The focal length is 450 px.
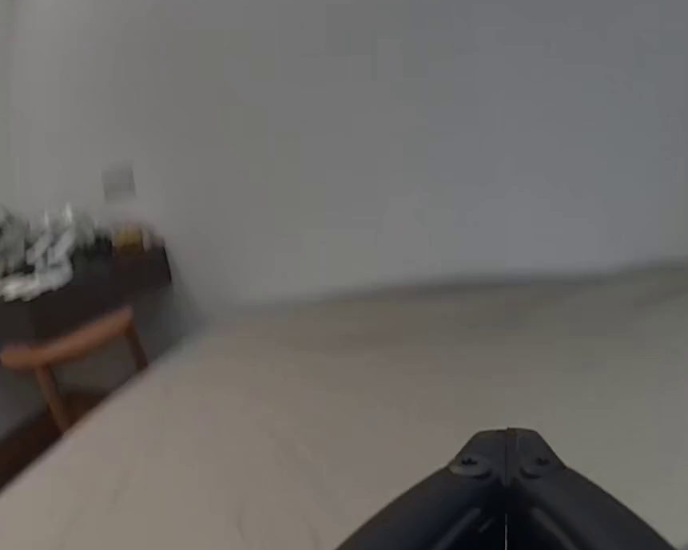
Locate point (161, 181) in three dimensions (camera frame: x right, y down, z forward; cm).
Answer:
(-66.5, -30.7, 156.0)

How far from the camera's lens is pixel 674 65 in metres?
0.940

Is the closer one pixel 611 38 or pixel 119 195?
pixel 611 38

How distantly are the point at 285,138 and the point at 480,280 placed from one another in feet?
2.407

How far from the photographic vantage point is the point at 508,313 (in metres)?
1.052

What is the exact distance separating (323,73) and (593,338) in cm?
104.1

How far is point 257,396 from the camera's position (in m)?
0.914

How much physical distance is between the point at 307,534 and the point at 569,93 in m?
1.194

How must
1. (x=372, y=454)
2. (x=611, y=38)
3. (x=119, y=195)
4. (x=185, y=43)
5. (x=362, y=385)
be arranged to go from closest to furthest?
(x=372, y=454) < (x=362, y=385) < (x=611, y=38) < (x=185, y=43) < (x=119, y=195)

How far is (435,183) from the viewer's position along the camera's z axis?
1261 mm

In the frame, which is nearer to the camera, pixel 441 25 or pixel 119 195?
pixel 441 25

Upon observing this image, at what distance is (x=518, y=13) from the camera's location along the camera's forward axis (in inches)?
41.60

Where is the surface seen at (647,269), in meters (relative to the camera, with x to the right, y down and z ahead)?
(0.873, -0.004, 1.112)

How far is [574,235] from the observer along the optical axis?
1.171 metres

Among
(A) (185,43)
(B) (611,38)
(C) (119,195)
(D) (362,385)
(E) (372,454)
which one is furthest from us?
(C) (119,195)

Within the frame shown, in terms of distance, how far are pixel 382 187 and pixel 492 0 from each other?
63.3 centimetres

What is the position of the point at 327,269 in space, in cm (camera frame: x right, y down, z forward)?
(-5.3, -1.7, 144.2)

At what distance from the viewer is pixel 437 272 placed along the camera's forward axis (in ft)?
4.368

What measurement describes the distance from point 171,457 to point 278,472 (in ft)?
0.725

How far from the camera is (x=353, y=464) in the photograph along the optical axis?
25.32 inches

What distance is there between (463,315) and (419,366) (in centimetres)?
26.7

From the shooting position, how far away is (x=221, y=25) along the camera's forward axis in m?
1.347

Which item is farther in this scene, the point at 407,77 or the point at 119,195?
the point at 119,195
